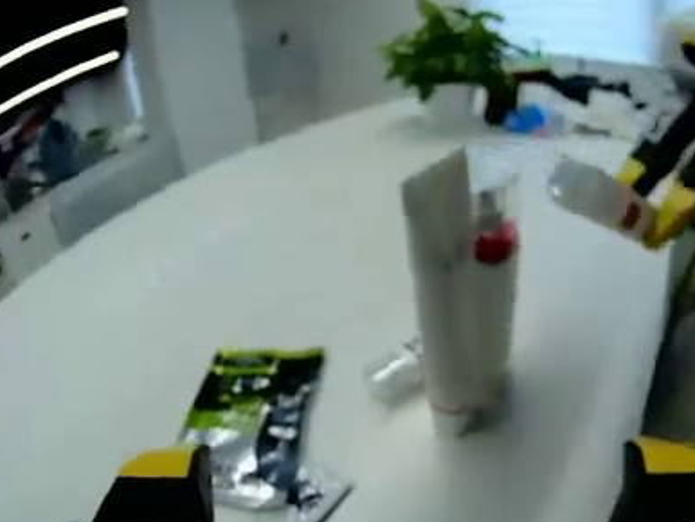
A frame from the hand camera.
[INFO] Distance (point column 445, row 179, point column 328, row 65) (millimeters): 2979
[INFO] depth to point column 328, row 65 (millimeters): 2730
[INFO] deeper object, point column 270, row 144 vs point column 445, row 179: point column 270, row 144
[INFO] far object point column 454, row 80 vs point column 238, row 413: point column 454, row 80
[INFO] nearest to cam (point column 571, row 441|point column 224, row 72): point column 571, row 441
